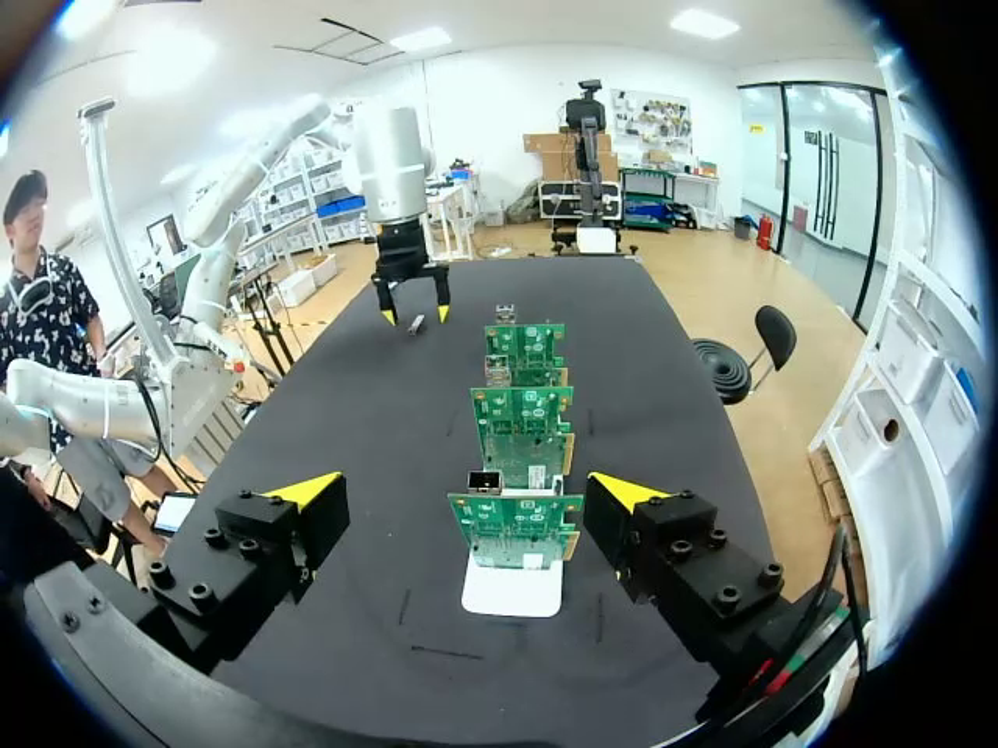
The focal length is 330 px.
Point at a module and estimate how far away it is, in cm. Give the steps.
Location: (524, 437)
Endpoints: (480, 439), (572, 436)
Size in pixels = sqrt((572 - 480)^2 + (439 - 436)^2) = 92 px
True size ≈ 6.8 cm
Distance = focal length * true size / size in pixels = 330 * 6.8 / 92 = 24.4 cm
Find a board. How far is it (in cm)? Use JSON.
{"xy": [510, 530], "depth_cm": 17.0}
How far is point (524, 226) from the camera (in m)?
3.482
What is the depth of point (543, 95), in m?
2.732
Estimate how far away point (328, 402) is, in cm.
44.7
